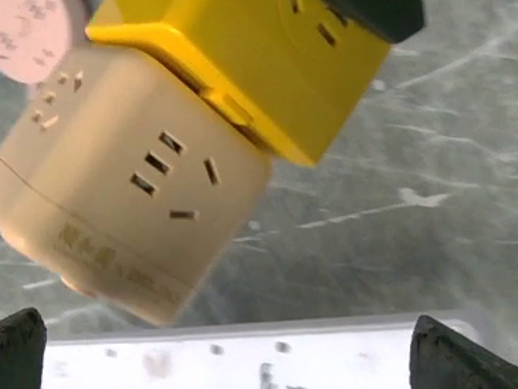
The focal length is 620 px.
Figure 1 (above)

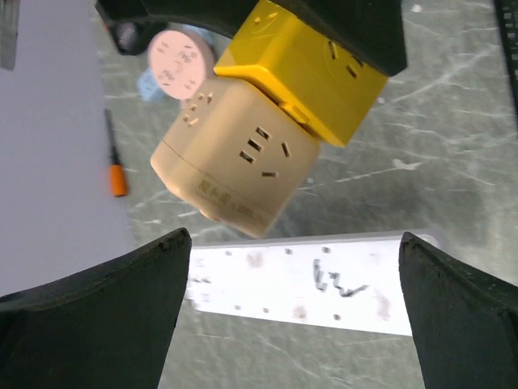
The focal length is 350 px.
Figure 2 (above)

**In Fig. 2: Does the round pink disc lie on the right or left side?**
left

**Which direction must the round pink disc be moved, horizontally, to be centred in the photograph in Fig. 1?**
right

